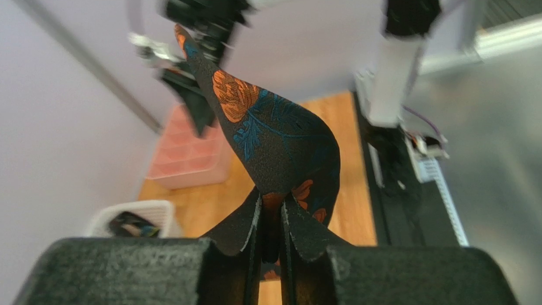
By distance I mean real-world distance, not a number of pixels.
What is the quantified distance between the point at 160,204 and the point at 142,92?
17.09 inches

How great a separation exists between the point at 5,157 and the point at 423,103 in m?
0.988

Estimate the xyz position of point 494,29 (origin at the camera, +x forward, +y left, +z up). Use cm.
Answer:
(75.9, -60.9, 33.6)

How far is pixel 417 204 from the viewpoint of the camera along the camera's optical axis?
0.573m

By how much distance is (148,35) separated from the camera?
802 millimetres

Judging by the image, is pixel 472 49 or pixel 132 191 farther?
pixel 132 191

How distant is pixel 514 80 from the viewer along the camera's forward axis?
25.89 inches

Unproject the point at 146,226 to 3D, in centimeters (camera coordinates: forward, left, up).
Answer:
(76.3, 33.6, -20.0)

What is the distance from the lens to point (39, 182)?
2.197ft

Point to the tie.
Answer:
(278, 138)

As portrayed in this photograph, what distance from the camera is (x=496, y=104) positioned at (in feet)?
2.099

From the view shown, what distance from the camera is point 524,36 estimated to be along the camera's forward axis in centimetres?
71.4

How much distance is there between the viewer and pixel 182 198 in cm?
83.8

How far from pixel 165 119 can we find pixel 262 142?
1.018 metres

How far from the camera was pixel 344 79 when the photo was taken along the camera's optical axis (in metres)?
0.871

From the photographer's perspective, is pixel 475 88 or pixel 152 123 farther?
pixel 152 123

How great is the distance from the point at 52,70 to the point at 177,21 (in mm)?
528

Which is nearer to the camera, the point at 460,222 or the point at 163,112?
the point at 460,222
